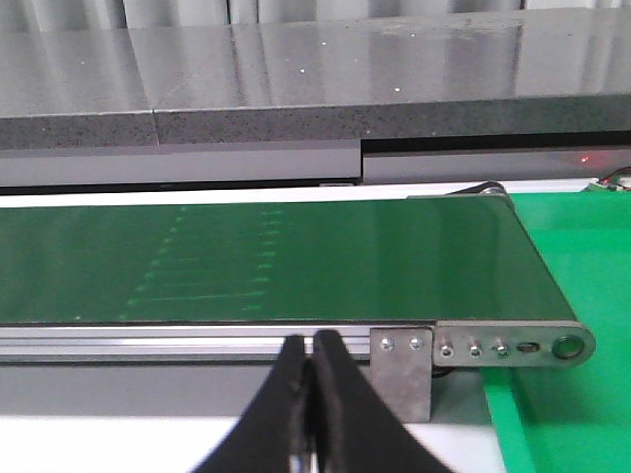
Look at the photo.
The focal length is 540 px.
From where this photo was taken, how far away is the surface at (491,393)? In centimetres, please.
30.1 cm.
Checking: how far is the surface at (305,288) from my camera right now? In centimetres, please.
32.5 cm.
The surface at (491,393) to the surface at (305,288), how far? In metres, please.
0.118 m.
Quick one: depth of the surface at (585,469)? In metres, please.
0.287 m.
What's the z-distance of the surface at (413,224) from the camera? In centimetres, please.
38.7 cm.
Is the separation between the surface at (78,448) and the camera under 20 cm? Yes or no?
No.
